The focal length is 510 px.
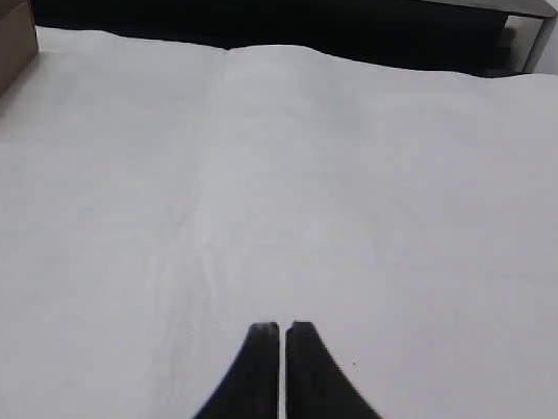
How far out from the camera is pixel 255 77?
1.520 feet

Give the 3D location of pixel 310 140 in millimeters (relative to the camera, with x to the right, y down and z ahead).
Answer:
(25, -54, 393)

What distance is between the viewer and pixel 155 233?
30.0cm

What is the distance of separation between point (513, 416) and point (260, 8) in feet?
1.608

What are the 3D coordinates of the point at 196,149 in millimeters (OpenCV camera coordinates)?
(-60, -43, 370)

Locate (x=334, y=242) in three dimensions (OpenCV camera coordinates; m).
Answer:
(0.034, 0.020, 0.310)

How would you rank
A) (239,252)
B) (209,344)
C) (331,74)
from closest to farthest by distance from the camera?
(209,344), (239,252), (331,74)

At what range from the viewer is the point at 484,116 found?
44.6 centimetres

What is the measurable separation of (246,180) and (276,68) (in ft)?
0.581

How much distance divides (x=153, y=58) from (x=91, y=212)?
0.195m

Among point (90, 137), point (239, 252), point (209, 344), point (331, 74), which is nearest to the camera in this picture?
point (209, 344)

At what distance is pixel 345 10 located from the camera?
587 mm

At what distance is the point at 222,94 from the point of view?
43.9 cm

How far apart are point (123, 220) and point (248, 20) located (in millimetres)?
373

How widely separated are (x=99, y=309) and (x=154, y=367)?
4.4 centimetres

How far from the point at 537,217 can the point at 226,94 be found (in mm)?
261

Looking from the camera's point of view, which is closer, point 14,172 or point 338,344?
point 338,344

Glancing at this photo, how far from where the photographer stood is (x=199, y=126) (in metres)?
0.393

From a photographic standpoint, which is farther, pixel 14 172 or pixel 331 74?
pixel 331 74

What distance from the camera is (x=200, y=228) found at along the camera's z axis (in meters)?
0.306

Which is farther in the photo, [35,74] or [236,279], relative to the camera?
[35,74]

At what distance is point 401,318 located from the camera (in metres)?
0.276

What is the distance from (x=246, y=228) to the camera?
12.20 inches
